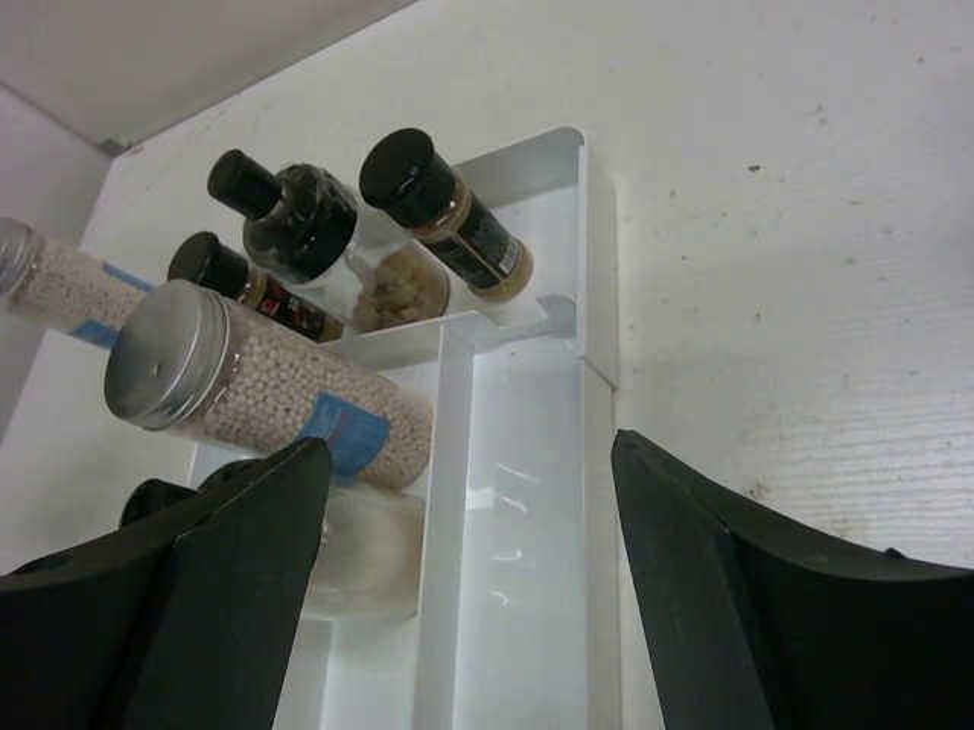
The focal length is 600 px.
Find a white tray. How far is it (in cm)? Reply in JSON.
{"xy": [509, 645], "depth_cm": 27.1}
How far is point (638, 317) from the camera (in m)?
0.300
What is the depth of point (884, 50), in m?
0.285
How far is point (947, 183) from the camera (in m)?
0.250
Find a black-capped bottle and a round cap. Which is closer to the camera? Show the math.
Black-capped bottle: at (204, 262), depth ≈ 32.1 cm
Round cap: at (407, 181), depth ≈ 26.0 cm
Depths: 26.0 < 32.1
Closer: round cap
